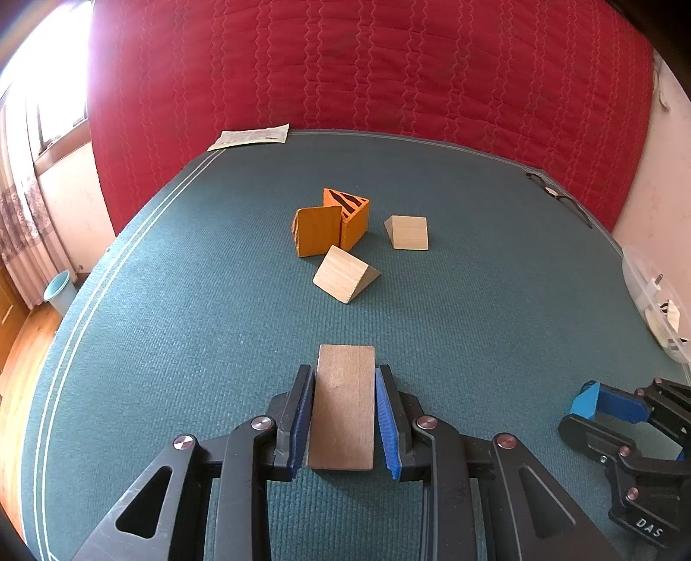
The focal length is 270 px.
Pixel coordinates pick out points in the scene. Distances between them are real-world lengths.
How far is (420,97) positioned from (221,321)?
0.552 metres

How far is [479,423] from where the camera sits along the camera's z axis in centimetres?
11.7

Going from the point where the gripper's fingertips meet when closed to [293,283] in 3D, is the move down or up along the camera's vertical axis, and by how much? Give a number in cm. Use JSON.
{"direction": "up", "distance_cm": 4.8}

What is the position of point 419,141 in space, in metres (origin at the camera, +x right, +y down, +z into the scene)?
(0.142, -0.321, 0.446)

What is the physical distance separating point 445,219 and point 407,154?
20.9cm

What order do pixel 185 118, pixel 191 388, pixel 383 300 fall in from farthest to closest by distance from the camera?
pixel 185 118, pixel 383 300, pixel 191 388

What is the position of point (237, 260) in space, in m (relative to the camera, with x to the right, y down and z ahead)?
(-0.083, -0.032, 0.186)

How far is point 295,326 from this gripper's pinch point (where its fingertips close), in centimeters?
4.2

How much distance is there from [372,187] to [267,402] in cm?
24.8

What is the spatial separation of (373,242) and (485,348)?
0.117m

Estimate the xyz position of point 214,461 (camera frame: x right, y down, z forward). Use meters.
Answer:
(-0.040, 0.048, 0.064)

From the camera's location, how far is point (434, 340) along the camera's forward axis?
15.0cm

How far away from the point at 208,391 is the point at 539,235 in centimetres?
35.2

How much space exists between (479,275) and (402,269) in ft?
0.209

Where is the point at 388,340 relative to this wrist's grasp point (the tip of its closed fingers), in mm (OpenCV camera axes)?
(23, -14, 18)

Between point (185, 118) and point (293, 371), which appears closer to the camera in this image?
point (293, 371)

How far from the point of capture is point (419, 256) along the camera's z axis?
0.655 feet

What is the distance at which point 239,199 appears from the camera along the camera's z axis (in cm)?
24.8

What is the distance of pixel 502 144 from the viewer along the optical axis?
463 mm

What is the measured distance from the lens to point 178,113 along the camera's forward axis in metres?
0.384

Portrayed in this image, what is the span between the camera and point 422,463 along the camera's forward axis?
0.065 metres

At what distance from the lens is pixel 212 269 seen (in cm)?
17.8

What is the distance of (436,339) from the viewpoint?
0.494 feet

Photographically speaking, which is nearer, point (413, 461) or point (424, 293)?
point (413, 461)

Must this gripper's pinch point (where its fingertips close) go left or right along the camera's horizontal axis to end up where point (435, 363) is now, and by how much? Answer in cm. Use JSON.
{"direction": "right", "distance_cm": 4.9}

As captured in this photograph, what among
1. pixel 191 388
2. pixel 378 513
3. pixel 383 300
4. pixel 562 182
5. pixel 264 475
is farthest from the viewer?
pixel 562 182

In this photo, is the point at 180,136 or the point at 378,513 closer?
the point at 378,513
